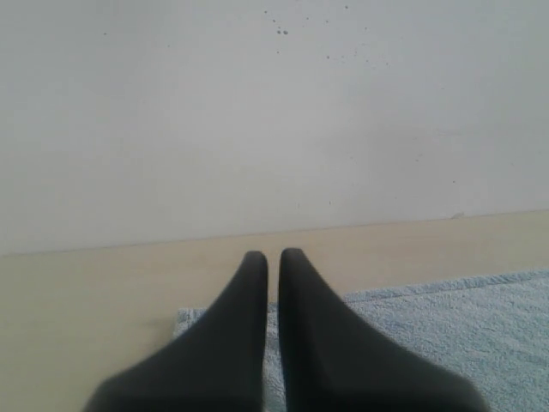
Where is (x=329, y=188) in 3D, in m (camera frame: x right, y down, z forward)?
(0.092, 0.002, 0.684)

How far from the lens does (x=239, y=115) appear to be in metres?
0.627

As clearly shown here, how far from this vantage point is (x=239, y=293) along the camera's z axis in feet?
0.292

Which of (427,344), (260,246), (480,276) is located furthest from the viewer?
(260,246)

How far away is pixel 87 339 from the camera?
0.465 meters

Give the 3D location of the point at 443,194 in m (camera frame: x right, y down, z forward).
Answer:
(0.284, 0.012, 0.707)

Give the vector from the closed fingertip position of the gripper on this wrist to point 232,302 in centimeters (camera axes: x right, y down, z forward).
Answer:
(-1.0, -0.9, -3.4)

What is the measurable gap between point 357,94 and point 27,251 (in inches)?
22.33

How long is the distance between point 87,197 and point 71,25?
9.71 inches

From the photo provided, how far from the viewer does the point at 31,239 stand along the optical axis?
66.6cm

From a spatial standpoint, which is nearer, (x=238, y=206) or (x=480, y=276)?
(x=480, y=276)

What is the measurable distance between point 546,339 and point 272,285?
0.435m

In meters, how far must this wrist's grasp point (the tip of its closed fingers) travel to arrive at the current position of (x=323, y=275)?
0.459

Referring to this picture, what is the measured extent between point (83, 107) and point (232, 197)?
25.2cm

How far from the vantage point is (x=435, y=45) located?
0.617 m

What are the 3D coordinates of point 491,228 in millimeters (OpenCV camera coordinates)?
(346, 66, 677)

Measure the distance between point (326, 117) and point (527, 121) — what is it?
1.053 ft

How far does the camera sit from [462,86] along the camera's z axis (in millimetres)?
643

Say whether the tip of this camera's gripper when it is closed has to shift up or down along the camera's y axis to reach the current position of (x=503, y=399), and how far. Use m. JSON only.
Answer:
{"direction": "down", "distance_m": 0.148}

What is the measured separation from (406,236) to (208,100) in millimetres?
368

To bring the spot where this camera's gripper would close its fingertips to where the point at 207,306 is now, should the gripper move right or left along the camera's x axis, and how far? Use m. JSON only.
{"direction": "left", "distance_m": 0.081}

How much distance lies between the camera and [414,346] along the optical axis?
16.83 inches

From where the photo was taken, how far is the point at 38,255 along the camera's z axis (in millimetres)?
666

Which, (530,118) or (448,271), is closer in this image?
(448,271)

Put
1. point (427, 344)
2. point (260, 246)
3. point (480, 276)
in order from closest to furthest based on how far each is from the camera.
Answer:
point (427, 344) → point (480, 276) → point (260, 246)

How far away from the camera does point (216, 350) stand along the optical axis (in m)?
0.067
